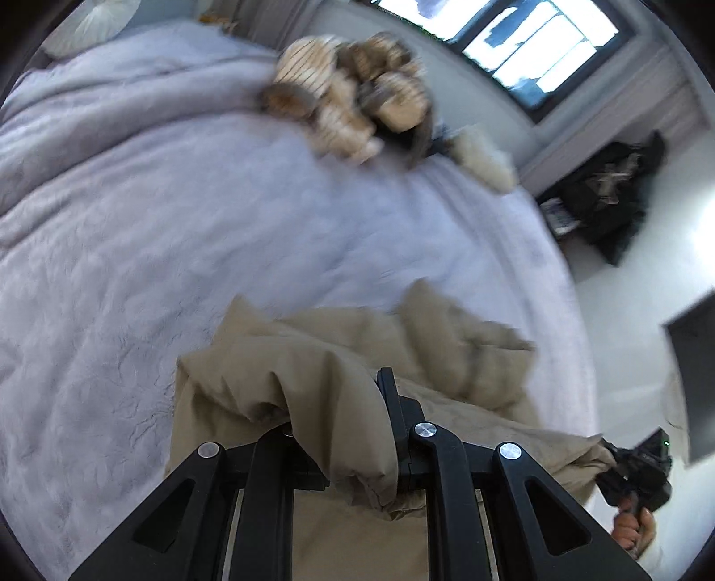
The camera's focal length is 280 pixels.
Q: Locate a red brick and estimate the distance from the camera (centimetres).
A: not in the image
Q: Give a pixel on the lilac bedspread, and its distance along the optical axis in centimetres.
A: 178,223, 25.5 cm
